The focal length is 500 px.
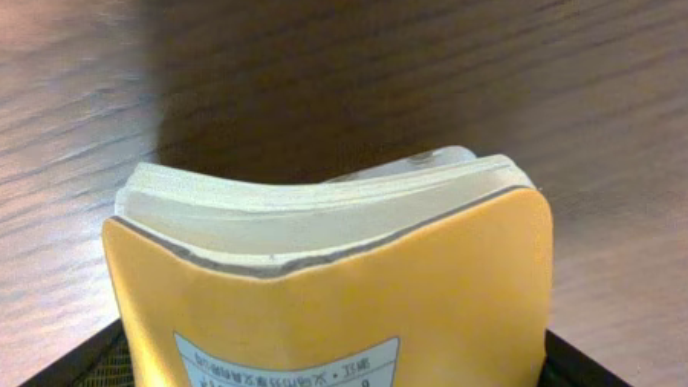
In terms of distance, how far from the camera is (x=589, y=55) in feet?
0.333

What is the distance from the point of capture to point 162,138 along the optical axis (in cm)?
10.4

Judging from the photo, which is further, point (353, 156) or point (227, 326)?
point (353, 156)

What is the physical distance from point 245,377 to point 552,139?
0.263 feet

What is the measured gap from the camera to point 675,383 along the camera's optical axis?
13.9 centimetres

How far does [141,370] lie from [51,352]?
6.7 centimetres

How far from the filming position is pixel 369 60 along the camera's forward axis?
0.328ft

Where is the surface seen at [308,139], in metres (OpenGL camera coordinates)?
(-0.008, 0.012, -0.106)

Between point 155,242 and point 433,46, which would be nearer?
point 155,242

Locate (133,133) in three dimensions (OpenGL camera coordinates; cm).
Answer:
(-4.5, 1.3, -10.4)

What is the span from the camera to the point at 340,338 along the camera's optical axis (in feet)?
0.223

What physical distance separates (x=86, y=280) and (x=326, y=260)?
3.13 inches

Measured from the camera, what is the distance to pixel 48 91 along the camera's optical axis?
0.326 feet

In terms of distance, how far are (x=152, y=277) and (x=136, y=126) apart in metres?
0.044

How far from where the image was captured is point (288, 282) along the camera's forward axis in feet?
0.213

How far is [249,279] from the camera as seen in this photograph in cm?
6.6

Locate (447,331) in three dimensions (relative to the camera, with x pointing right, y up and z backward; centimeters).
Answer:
(1.5, -2.0, -7.3)

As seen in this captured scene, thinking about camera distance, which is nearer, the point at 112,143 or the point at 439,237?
the point at 439,237

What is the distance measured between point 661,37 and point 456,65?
0.138 feet

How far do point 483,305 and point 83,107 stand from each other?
0.285 ft

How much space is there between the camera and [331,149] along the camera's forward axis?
0.107 m
